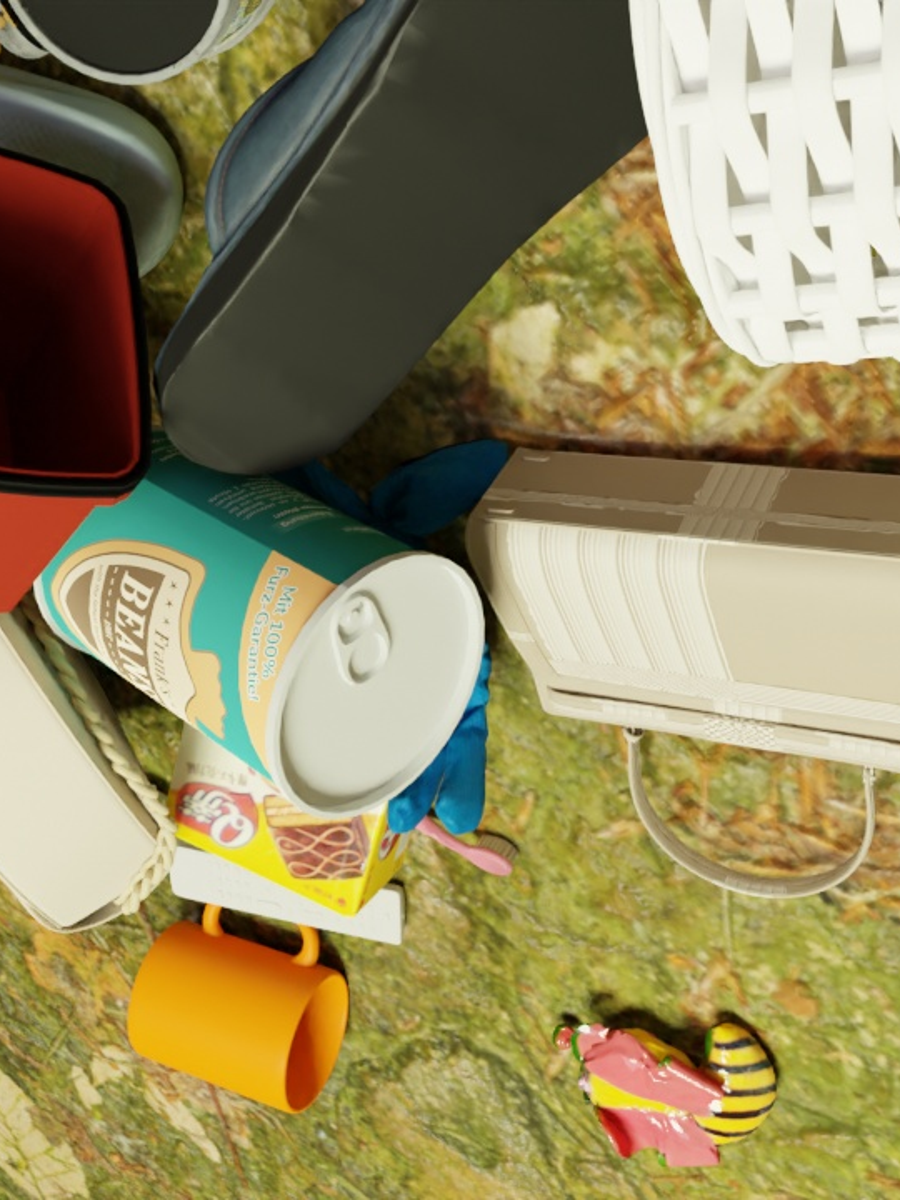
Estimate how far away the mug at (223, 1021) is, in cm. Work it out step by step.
Edges: (140, 965), (342, 1042)
Actual size: about 11.7 cm
Size in the image = sqrt((342 - 140)^2 + (1042 - 965)^2) = 216 px
Focal length: about 1530 px
Depth = focal length * actual size / size in the image = 1530 * 11.7 / 216 = 82.9 cm
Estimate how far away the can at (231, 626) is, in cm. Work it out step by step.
Edges: (89, 516), (440, 765)
Actual size: about 16.1 cm
Size in the image = sqrt((440 - 89)^2 + (765 - 516)^2) = 430 px
Depth = focal length * actual size / size in the image = 1530 * 16.1 / 430 = 57.3 cm
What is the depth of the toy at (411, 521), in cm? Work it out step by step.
Edges: (408, 460), (456, 835)
Actual size: about 15.4 cm
Size in the image = sqrt((456 - 408)^2 + (835 - 460)^2) = 378 px
Depth = focal length * actual size / size in the image = 1530 * 15.4 / 378 = 62.3 cm
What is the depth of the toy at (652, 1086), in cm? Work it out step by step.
Edges: (579, 1086), (777, 1084)
Actual size: about 9.4 cm
Size in the image = sqrt((777 - 579)^2 + (1086 - 1084)^2) = 198 px
Depth = focal length * actual size / size in the image = 1530 * 9.4 / 198 = 72.6 cm
